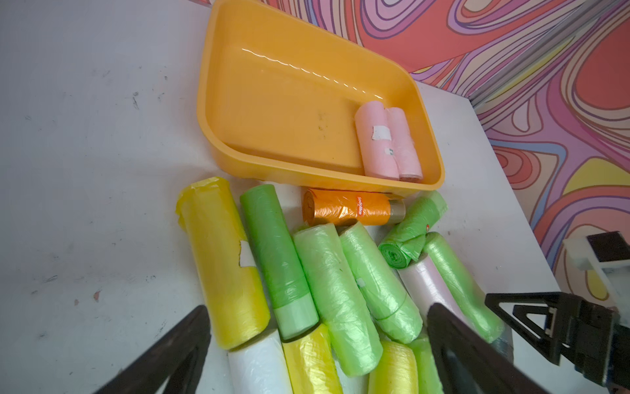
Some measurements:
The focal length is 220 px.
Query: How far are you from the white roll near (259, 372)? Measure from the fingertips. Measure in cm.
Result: 13.4
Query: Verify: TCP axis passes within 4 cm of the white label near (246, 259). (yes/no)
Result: No
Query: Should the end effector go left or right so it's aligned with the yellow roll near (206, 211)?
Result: left
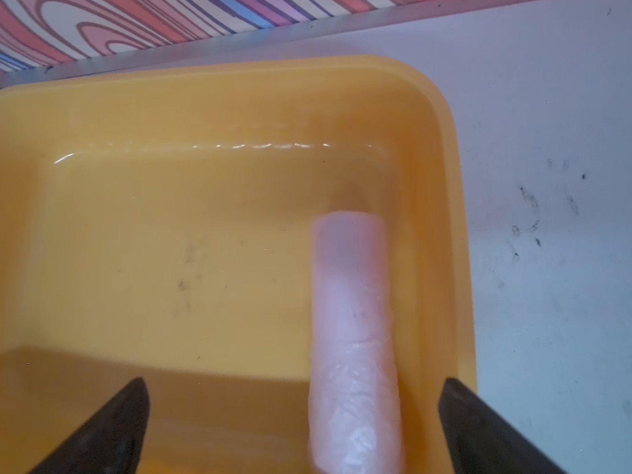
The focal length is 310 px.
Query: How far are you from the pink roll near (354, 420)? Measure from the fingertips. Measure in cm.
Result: 9.0
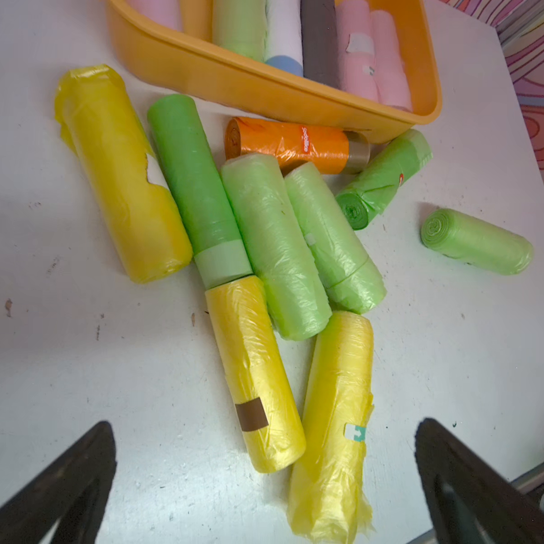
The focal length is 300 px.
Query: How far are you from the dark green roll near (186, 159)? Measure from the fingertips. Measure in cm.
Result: 20.0
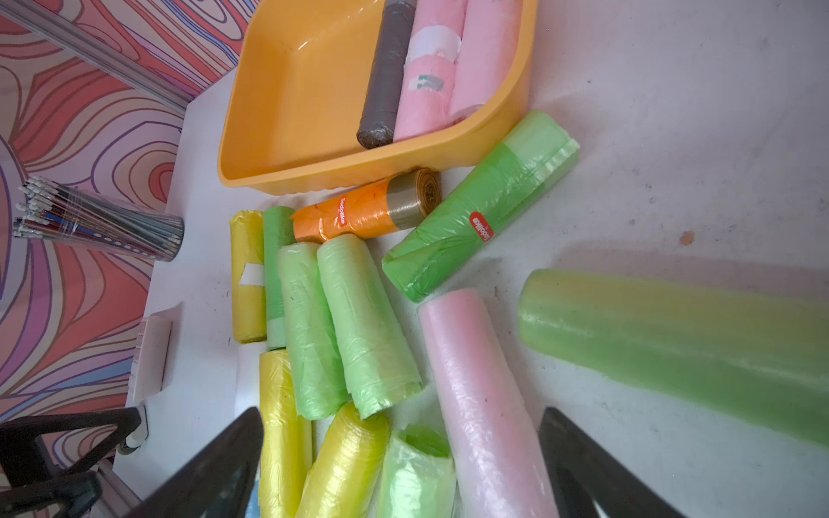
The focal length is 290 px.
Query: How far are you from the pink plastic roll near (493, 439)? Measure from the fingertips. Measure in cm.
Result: 9.7
